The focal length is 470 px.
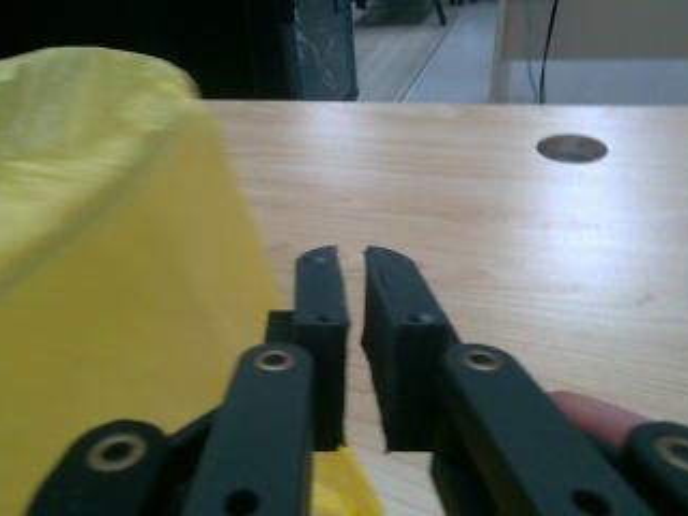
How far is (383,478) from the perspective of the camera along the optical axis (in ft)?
0.625

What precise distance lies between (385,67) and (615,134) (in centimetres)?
225.5

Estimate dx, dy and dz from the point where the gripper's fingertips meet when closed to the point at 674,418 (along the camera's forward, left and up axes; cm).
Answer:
(8.7, -13.4, -5.9)

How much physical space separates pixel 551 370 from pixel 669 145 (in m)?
0.249

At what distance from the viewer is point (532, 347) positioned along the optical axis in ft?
0.768

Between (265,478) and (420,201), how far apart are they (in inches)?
12.21

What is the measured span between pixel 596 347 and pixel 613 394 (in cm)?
2.6

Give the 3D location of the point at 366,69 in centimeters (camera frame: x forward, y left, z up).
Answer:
(246.8, -11.4, 99.1)

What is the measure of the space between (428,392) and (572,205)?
287 millimetres

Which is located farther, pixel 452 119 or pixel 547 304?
pixel 452 119

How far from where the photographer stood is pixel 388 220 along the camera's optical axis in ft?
1.078

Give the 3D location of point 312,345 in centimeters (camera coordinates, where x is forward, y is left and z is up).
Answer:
(7.7, 0.5, -1.4)

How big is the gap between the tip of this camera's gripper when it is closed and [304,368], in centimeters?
4.9

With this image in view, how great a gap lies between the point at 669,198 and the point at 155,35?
1.431m

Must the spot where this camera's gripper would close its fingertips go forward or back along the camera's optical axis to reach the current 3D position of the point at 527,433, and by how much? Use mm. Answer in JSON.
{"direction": "back", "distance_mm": 59}

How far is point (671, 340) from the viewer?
0.754 feet

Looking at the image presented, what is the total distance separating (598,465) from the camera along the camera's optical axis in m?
0.049

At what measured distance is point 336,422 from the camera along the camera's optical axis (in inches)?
3.06

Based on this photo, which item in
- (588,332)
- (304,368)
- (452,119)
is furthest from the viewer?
(452,119)

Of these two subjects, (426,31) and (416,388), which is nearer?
(416,388)

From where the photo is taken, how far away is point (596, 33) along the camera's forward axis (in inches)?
51.96

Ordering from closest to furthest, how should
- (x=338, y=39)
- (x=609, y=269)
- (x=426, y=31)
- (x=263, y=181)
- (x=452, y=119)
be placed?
(x=609, y=269)
(x=263, y=181)
(x=452, y=119)
(x=338, y=39)
(x=426, y=31)

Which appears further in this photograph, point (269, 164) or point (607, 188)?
point (269, 164)

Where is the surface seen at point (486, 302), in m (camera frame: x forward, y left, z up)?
(0.260, -0.077, -0.024)

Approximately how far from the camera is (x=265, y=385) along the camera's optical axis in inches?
2.38

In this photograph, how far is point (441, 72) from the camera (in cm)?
230.9

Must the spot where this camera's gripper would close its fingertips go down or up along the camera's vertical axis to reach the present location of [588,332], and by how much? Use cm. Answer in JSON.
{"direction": "down", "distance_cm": 3.0}
